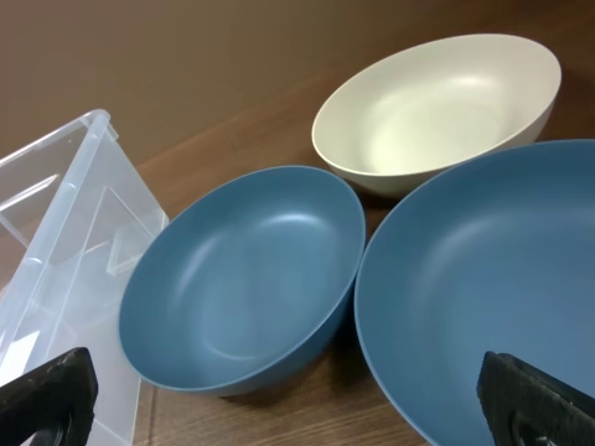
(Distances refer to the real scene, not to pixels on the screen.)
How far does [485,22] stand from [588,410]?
1.772ft

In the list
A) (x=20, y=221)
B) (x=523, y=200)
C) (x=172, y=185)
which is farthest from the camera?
(x=172, y=185)

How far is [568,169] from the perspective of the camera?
0.825 ft

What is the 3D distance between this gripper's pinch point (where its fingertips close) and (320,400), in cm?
17.1

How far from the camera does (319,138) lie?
0.371 meters

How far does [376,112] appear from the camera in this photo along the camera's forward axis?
42.2 centimetres

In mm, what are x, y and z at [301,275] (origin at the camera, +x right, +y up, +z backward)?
(4, -42, -325)

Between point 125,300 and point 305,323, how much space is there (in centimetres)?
14.2

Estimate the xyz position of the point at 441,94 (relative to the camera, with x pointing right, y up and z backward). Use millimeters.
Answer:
(148, 132, -410)

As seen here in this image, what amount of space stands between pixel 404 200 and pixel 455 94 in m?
0.201

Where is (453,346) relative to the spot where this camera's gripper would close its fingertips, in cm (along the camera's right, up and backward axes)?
(9.2, -3.8, -14.1)

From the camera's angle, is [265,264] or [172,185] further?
[172,185]

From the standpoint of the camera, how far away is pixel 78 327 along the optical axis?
263mm

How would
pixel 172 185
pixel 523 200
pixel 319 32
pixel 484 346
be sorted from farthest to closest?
pixel 319 32 → pixel 172 185 → pixel 523 200 → pixel 484 346

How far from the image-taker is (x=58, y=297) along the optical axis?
249 mm

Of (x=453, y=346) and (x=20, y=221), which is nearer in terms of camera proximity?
(x=453, y=346)

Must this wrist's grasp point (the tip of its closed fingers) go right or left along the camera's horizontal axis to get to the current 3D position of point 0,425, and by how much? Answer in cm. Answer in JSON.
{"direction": "left", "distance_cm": 4.8}

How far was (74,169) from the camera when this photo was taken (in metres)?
0.312

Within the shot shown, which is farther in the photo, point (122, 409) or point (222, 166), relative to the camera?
point (222, 166)

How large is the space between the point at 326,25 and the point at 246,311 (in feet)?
1.411

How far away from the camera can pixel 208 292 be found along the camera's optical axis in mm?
355

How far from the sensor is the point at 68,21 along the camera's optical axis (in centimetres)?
50.3

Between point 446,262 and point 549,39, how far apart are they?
0.302 m

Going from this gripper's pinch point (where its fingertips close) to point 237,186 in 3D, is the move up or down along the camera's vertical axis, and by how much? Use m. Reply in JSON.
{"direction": "up", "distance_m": 0.069}

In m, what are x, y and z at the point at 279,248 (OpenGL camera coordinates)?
(-0.016, -0.022, -0.358)

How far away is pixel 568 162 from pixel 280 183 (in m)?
0.218

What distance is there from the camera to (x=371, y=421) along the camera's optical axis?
227 millimetres
